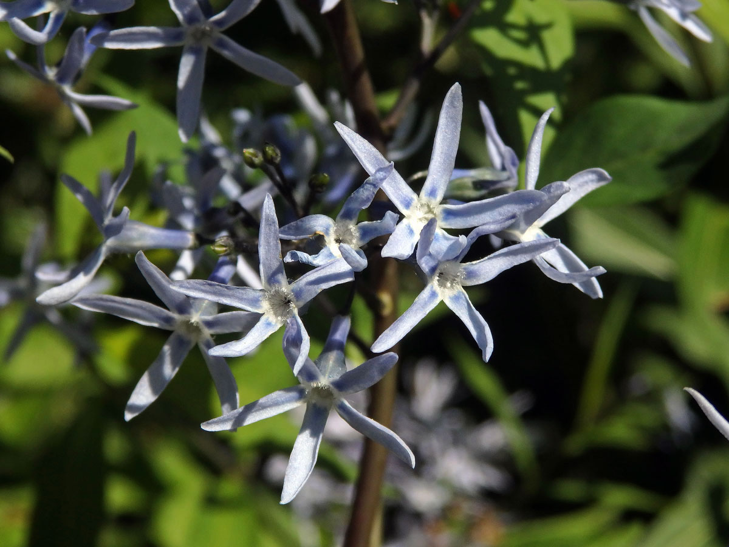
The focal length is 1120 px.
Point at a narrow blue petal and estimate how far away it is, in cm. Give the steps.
Location: (444, 147)
Edge pixels: (431, 201), (458, 84)
Size in pixels = √((458 − 431)² + (201 − 84)²) = 120 px
Real size ≈ 1.1 cm
Depth = focal length × real size / size in pixels = 1120 × 1.1 / 120 = 10.3 cm
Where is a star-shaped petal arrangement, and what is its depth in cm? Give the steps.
Location: (320, 403)
Edge pixels: (208, 430), (396, 355)
Size in pixels = √((396 − 208)² + (430 − 355)²) = 202 px
Real size ≈ 1.8 cm
Depth = focal length × real size / size in pixels = 1120 × 1.8 / 202 = 10.0 cm
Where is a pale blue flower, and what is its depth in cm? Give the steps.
Location: (435, 186)
Edge pixels: (335, 124), (520, 213)
Size in pixels = √((520 − 335)² + (213 − 124)²) = 205 px
Real size ≈ 1.8 cm
Depth = focal length × real size / size in pixels = 1120 × 1.8 / 205 = 9.8 cm
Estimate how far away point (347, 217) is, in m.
0.097
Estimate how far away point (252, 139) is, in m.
0.132
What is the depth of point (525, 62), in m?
0.122
